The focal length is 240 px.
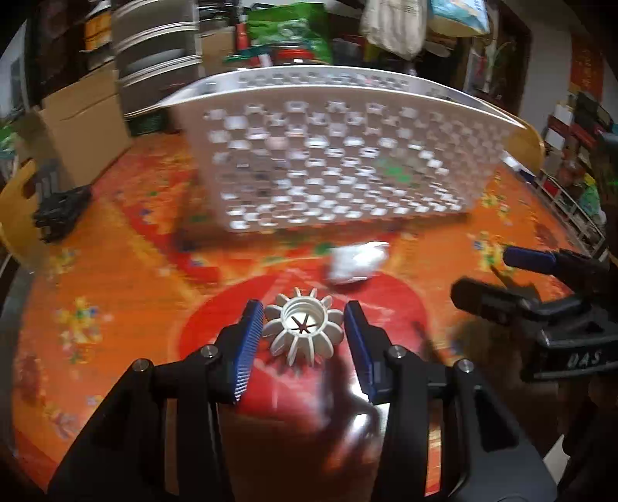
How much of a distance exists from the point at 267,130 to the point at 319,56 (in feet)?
3.55

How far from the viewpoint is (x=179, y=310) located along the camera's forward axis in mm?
154

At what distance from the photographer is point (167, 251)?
0.19 metres

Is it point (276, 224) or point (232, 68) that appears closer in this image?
point (276, 224)

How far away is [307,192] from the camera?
0.545ft

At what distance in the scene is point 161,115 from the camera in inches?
17.27

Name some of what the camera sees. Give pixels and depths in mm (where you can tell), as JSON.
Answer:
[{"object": "cardboard box", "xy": [82, 127]}, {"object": "black clip", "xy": [62, 210]}, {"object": "small white crumpled wad", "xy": [357, 263], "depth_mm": 153}, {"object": "white perforated basket", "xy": [340, 163], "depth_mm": 148}]

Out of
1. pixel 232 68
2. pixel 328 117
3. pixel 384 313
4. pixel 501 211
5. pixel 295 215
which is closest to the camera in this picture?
pixel 328 117

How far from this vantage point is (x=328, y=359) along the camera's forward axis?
0.13m

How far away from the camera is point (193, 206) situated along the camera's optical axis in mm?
237

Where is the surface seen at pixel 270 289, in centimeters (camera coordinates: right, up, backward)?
(-2.3, -3.3, -16.9)

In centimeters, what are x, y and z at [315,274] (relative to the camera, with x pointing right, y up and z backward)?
(1.0, -2.3, -17.8)

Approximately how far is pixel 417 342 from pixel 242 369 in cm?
11.9

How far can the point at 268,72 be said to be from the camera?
24.6cm

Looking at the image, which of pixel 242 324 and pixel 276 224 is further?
pixel 276 224

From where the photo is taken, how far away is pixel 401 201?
18.6 centimetres

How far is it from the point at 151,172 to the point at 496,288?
422 millimetres

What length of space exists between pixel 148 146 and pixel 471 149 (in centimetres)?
53.1
